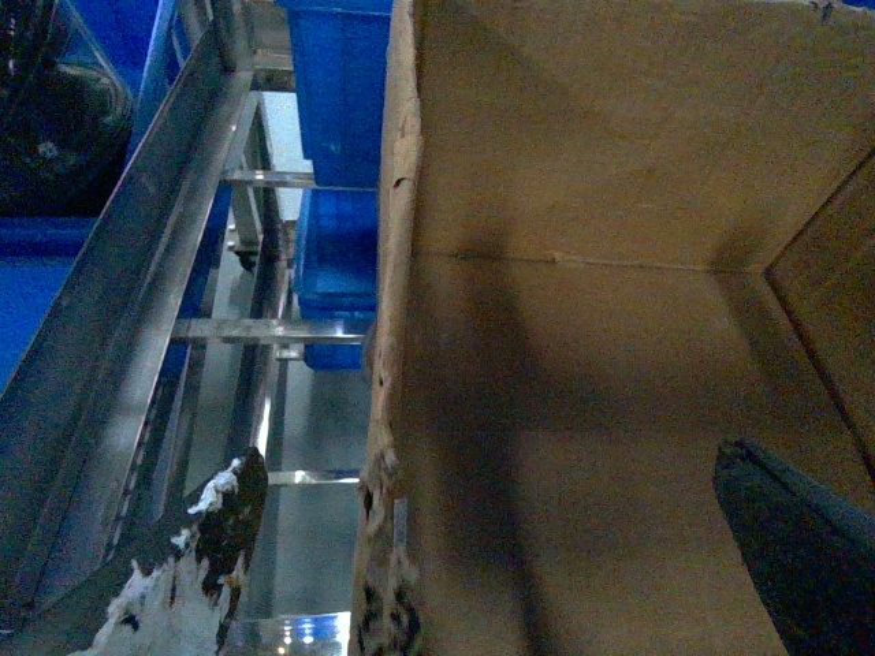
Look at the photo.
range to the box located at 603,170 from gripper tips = 29.5 cm
